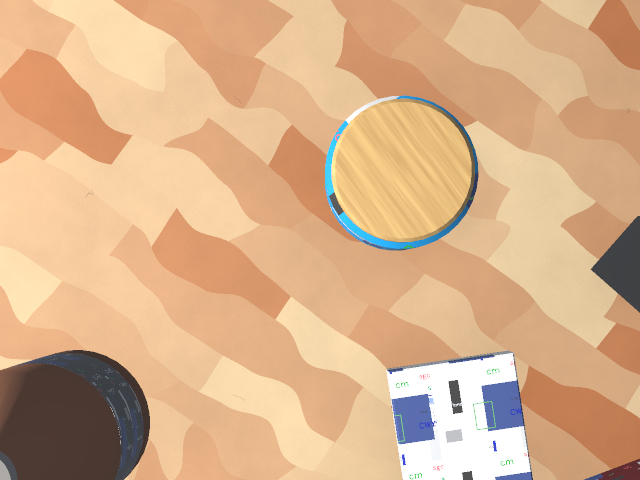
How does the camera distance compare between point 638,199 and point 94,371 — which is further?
point 638,199

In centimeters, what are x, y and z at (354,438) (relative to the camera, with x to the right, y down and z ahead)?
(2.1, 11.9, 106.2)

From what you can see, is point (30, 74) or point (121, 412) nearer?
point (121, 412)

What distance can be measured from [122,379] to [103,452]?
17.8 centimetres

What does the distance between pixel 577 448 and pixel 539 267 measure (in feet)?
0.36

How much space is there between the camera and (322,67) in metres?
1.07

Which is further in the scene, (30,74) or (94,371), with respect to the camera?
(30,74)

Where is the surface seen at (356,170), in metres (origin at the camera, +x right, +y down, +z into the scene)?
(0.020, -0.038, 0.956)

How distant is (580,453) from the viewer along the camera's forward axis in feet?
3.48

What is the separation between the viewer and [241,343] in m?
1.06

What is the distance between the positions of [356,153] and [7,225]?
0.779ft

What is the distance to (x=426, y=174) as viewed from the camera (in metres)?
0.96

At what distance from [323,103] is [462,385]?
0.19 meters

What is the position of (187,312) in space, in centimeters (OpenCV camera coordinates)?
(-8.0, 4.4, 106.4)

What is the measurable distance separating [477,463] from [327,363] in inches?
4.27

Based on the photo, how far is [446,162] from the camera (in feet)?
3.14

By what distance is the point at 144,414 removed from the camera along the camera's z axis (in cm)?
103.5

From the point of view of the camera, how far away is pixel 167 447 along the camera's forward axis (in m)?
1.06

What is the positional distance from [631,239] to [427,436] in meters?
0.17

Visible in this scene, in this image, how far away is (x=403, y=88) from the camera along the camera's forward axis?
3.497 ft

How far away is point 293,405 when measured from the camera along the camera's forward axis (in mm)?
1063
